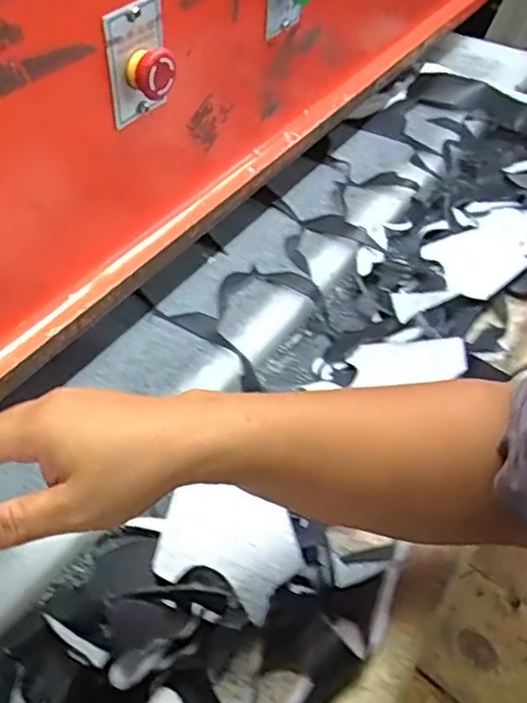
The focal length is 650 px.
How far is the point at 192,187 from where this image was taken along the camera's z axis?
727mm

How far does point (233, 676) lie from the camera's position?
1.488ft

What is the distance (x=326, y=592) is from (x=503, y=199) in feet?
1.784

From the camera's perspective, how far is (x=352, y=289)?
0.716 m

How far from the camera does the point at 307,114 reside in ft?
2.502

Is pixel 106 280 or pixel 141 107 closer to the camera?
pixel 141 107

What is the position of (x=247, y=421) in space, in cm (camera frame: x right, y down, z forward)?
(-1.0, 3.7, 35.5)

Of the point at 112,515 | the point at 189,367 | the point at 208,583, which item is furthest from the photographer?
the point at 189,367

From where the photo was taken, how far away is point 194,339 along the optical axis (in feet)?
2.012

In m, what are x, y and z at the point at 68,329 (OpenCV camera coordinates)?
(-0.164, -0.019, 0.532)

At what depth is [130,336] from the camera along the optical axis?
0.612 m

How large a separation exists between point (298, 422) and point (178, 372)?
0.803 feet

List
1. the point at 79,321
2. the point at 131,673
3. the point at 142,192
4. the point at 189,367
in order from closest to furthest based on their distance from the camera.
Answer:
1. the point at 131,673
2. the point at 79,321
3. the point at 189,367
4. the point at 142,192

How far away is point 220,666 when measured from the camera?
1.496ft

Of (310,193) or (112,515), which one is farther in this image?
(310,193)

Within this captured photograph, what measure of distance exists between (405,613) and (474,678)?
101.0 centimetres

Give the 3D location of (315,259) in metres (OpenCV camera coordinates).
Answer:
(0.055, -0.101, 0.704)

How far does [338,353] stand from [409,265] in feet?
0.543

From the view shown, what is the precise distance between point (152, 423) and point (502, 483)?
0.191 metres

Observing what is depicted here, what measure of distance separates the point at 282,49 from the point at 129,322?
1.043 ft

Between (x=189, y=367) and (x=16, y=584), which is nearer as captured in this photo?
(x=16, y=584)

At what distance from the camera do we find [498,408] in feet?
1.302

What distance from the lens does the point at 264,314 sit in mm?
643
